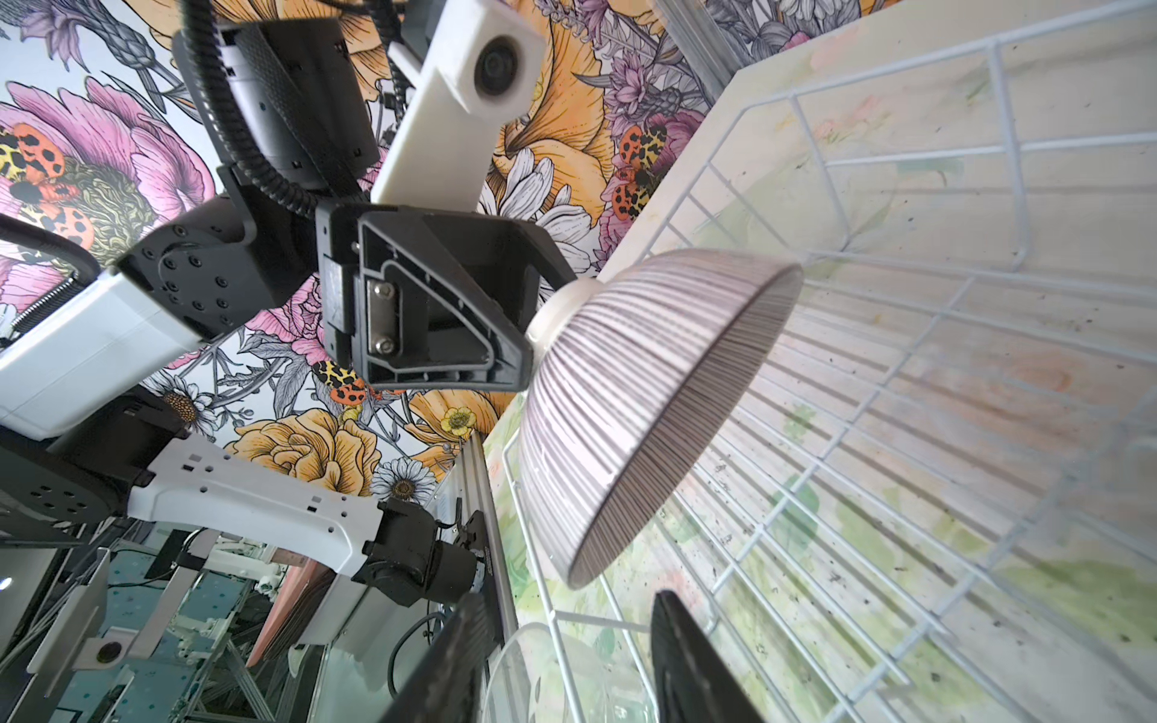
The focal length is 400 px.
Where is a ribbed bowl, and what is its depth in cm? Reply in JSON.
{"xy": [652, 359], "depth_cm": 8.7}
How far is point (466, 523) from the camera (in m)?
0.599
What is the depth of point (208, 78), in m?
0.140
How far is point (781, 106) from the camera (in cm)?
48.5
